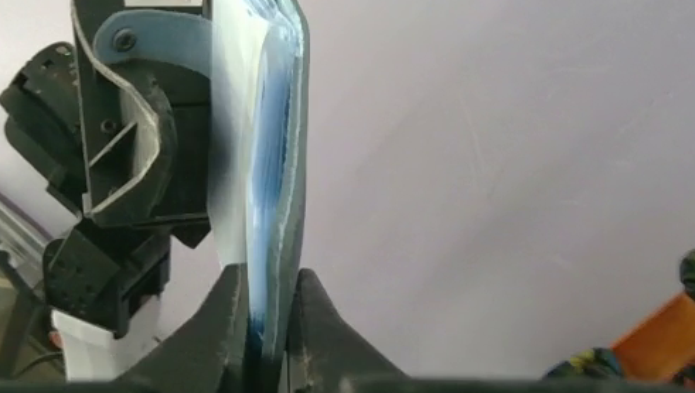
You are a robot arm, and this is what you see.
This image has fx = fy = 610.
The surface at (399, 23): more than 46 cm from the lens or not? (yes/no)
yes
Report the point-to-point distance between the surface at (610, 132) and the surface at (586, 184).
5.7 cm
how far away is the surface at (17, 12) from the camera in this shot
64.9 cm
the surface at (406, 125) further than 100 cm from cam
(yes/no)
no
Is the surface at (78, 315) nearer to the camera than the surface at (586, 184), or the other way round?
the surface at (78, 315)
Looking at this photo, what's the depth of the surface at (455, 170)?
66.6 cm
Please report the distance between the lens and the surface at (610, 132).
64.5 cm
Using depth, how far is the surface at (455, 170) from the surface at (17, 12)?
51.3 cm
